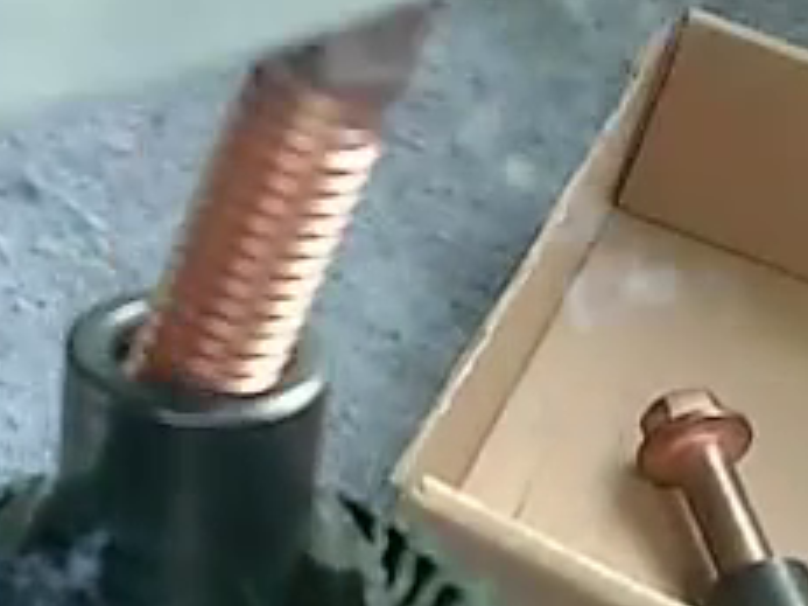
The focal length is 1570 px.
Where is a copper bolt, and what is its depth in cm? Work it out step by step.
Location: (697, 443)
Endpoints: (686, 389), (714, 573)
Size in pixels = sqrt((714 - 686)^2 + (573 - 389)^2) = 186 px
Real size ≈ 3.3 cm
Depth = focal length * real size / size in pixels = 1570 * 3.3 / 186 = 27.9 cm
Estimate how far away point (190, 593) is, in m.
0.105
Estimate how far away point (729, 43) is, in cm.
32.0
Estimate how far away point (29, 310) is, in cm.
30.3
